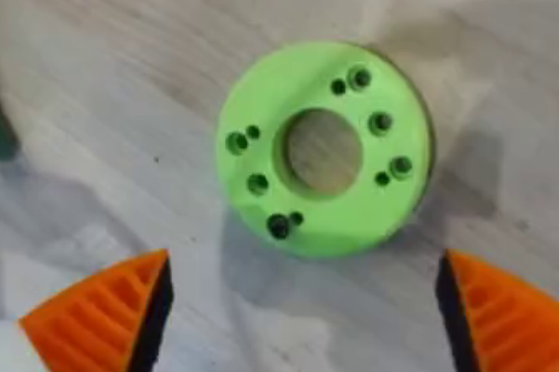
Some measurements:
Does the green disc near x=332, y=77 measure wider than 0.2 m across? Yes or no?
no
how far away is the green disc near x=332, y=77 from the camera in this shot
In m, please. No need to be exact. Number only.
0.24
